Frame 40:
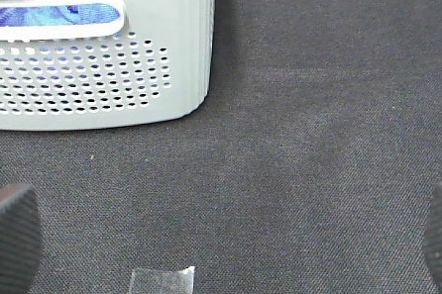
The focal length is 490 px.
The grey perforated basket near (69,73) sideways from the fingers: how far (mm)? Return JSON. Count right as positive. {"right_mm": -120}
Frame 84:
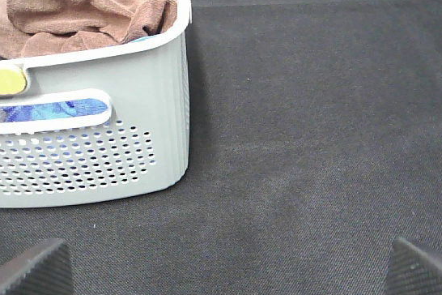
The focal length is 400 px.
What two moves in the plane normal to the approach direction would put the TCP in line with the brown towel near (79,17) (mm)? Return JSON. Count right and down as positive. {"right_mm": -167, "down_mm": -64}
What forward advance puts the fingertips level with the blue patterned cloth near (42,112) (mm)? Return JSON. {"result_mm": 228}
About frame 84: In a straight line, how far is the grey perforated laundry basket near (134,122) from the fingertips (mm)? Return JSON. {"result_mm": 252}
